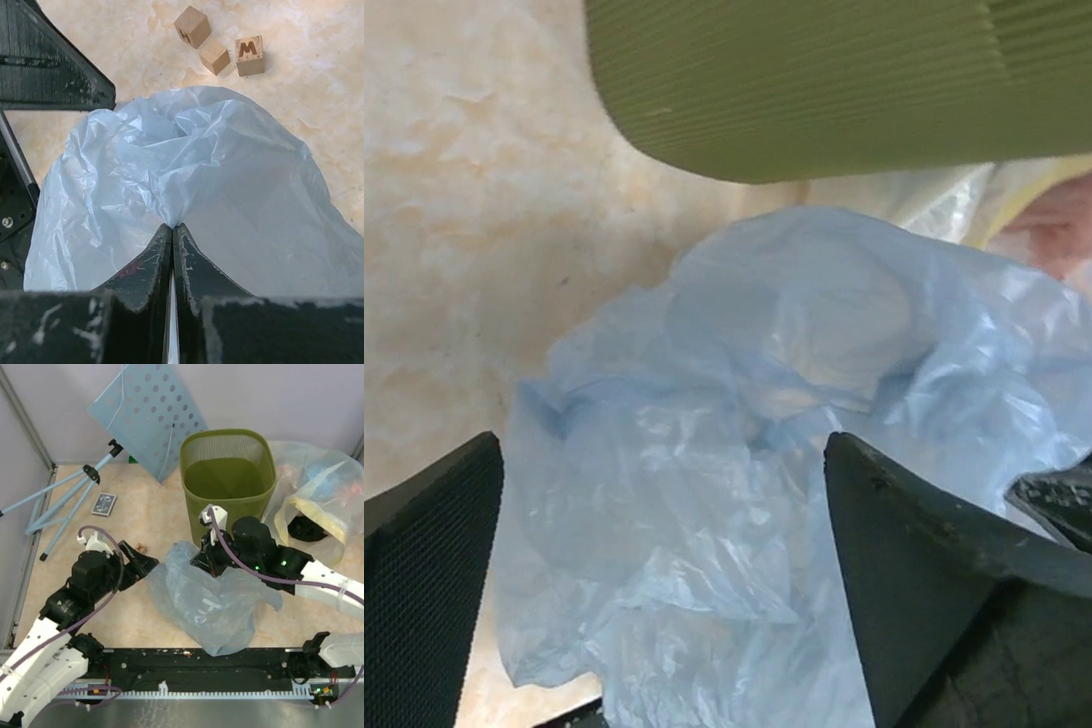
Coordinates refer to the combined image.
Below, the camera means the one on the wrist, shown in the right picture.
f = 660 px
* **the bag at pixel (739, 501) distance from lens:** 0.185 m
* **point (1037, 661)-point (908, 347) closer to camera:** Point (1037, 661)
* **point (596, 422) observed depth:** 0.189 m
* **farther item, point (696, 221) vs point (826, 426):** Point (696, 221)
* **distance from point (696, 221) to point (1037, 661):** 0.372 m
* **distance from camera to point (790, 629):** 0.200 m
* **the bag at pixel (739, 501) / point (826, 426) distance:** 0.032 m
